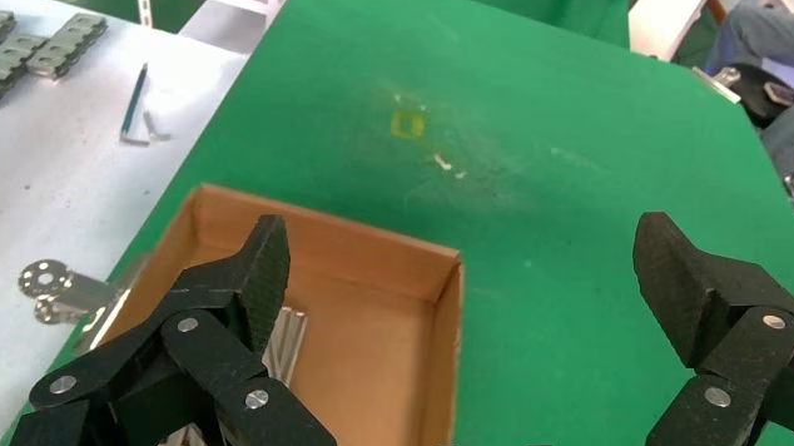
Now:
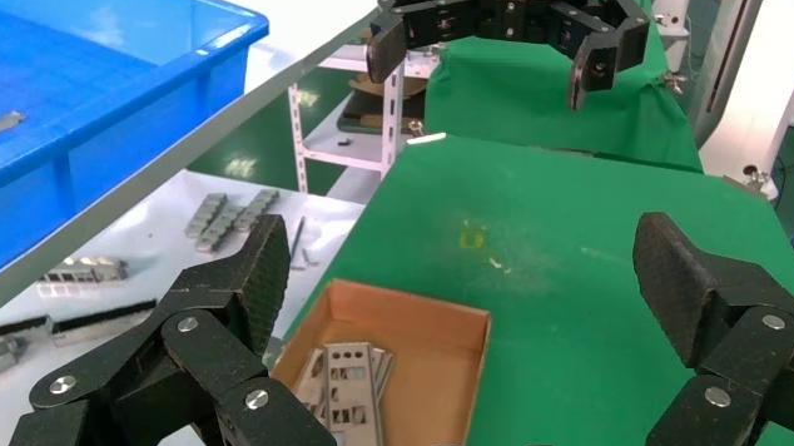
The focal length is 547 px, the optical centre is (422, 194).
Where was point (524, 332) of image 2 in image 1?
[491, 271]
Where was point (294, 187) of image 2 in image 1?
[133, 18]
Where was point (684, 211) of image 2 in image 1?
[657, 107]
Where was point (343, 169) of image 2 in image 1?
[202, 2]
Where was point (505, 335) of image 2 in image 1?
[466, 275]
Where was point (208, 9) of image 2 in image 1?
out of view
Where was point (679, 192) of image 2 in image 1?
[648, 83]
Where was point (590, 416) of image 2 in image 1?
[588, 400]
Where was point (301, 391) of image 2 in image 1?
hidden
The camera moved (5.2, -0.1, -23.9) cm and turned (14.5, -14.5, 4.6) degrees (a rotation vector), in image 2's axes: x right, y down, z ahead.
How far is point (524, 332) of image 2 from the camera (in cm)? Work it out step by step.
Same point in image 1: (491, 271)
Lens distortion: small
Corrected for the turn = (491, 271) rotated by (-14.5, 14.5, -4.6) degrees = (664, 420)
Disparity in x = 664 − 524 = 140 px
Pixels from centre = 664 − 422 = 242 px
Depth = (focal length × move right − pixels from centre × move ahead) / disparity = (547 × 5.2 − 242 × (-23.9)) / 140 = (2844.4 − (-5783.8)) / 140 = 8628.2 / 140 = 61.6 cm
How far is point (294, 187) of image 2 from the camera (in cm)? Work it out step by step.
Same point in image 1: (133, 18)
Lens distortion: small
Corrected for the turn = (133, 18) rotated by (-14.5, 14.5, -4.6) degrees = (294, 187)
Disparity in x = 294 − 294 = 0 px, too small to triangulate
Depth by eye ≈ 219.0 cm
